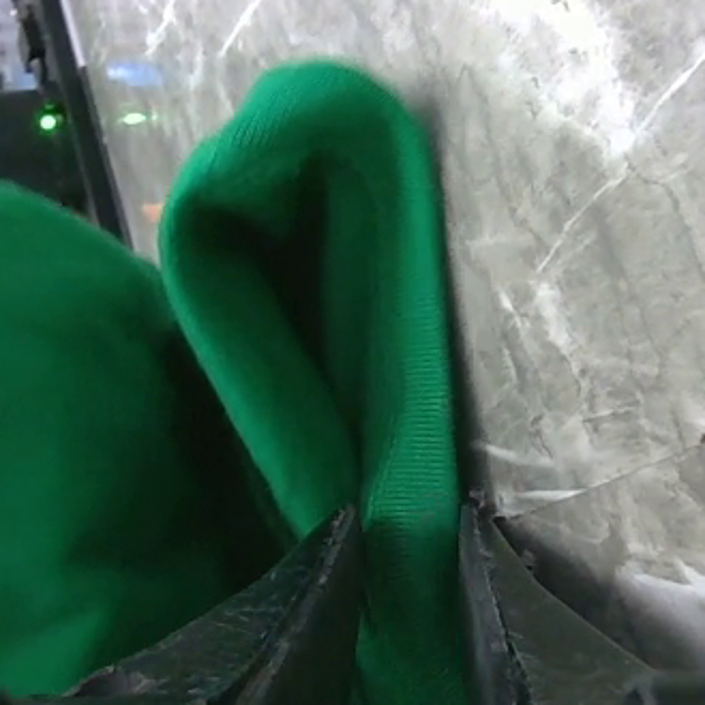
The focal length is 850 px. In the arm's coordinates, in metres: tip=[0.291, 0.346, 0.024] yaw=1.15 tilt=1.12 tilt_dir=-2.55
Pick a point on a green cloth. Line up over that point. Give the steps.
Green cloth: pixel (58, 493)
Spot straight below the gripper: (409, 529)
Gap right in the image ≈ -0.027 m
Gap up in the image ≈ 0.007 m
Image right, in the arm's axes = (cos(yaw), sin(yaw)) = (cos(1.15), sin(1.15)) = (0.408, 0.913)
Image up, in the arm's axes = (-sin(yaw), cos(yaw)) = (-0.913, 0.408)
Move = gap right × image right + gap up × image up = -0.027 × (0.408, 0.913) + 0.007 × (-0.913, 0.408) = (-0.017, -0.022) m
Target = tip + move = (0.291, 0.346) + (-0.017, -0.022) = (0.274, 0.324) m
Length of the move = √((-0.017)² + (-0.022)²) = 0.028 m
Lined up before the move (within 0.02 m)? 0.028 ≥ 0.02, so no
